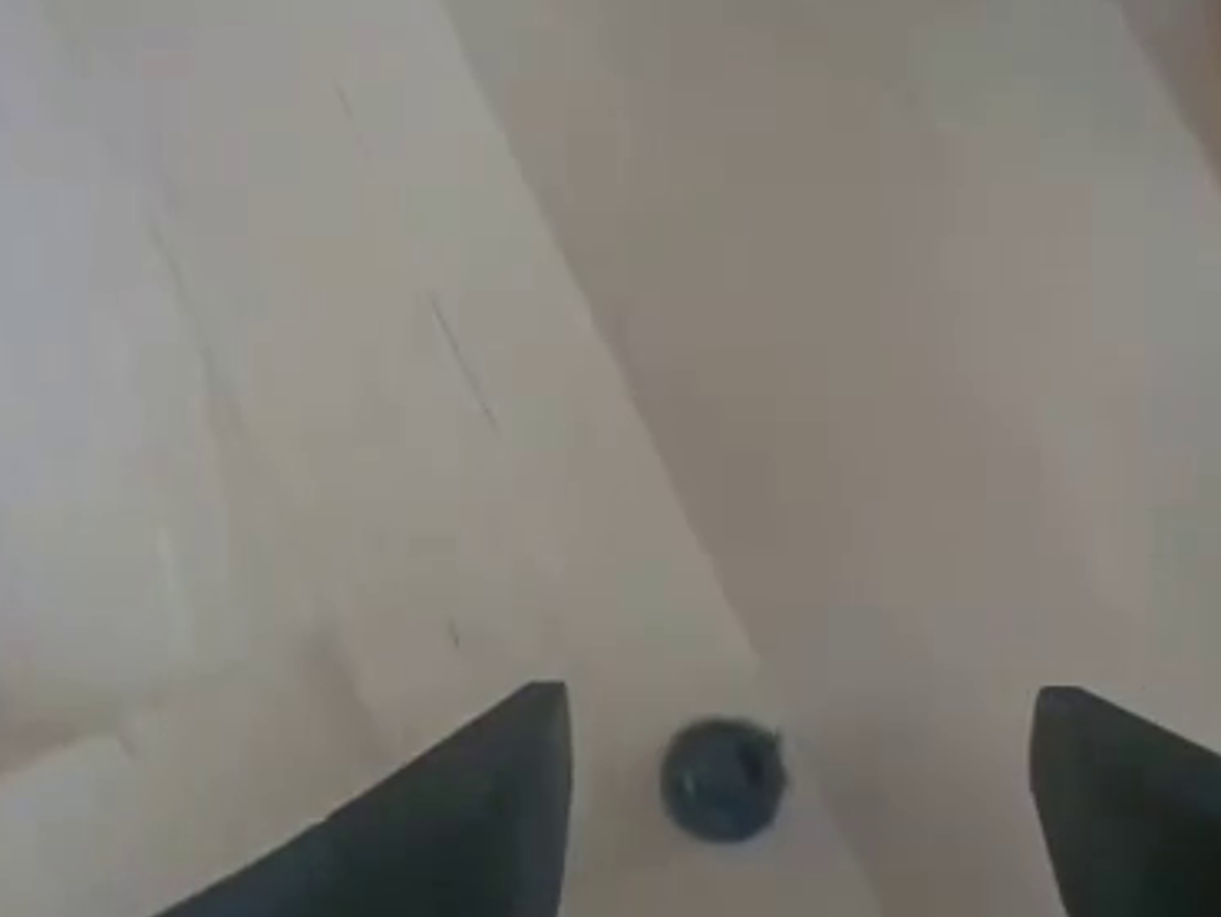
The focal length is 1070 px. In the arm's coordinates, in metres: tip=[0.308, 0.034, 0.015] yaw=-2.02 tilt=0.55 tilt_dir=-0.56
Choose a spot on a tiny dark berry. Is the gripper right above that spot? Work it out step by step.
Tiny dark berry: at (721, 776)
Going straight down, the gripper lands at: (787, 755)
Offset right in the image ≈ -0.009 m
Offset up in the image ≈ -0.002 m
Image right, in the arm's axes = (cos(yaw), sin(yaw)) = (cos(-2.02), sin(-2.02)) = (-0.434, -0.901)
Image up, in the arm's axes = (-sin(yaw), cos(yaw)) = (0.901, -0.434)
Move = offset right × image right + offset up × image up = -0.009 × (-0.434, -0.901) + (-0.002) × (0.901, -0.434) = (0.002, 0.009) m
Target = tip + move = (0.308, 0.034) + (0.002, 0.009) = (0.310, 0.043) m
Distance to move = √(0.002² + 0.009²) = 0.009 m
Lined up (within 0.02 m)? 0.009 < 0.02, so yes
